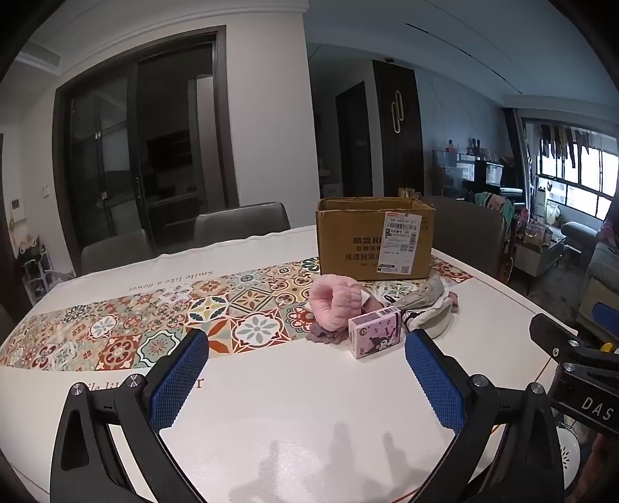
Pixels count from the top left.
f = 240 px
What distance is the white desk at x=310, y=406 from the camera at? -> 236 millimetres.
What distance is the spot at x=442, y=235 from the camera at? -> 657 millimetres.
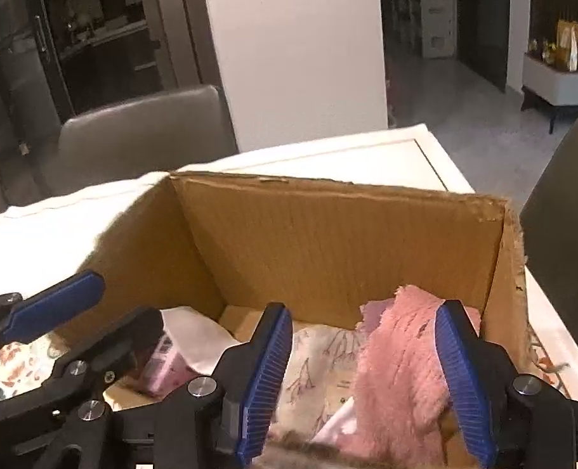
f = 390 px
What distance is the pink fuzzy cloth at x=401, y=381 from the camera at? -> 206 millimetres.
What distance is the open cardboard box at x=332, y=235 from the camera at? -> 244 millimetres.
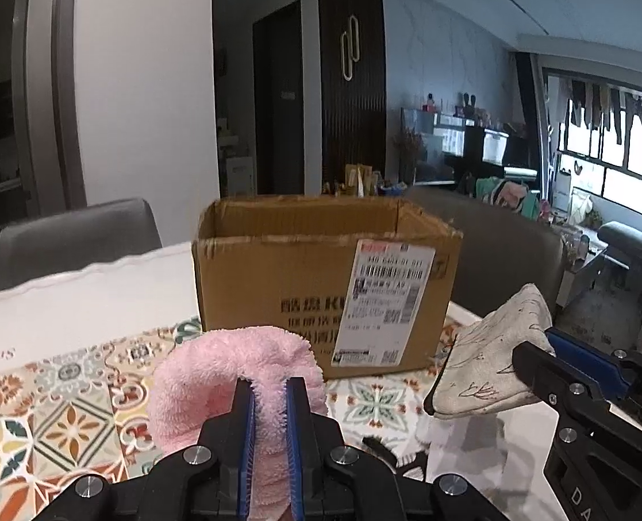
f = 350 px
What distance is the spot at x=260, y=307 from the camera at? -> 288 millimetres.
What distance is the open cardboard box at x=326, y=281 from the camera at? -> 290 millimetres.
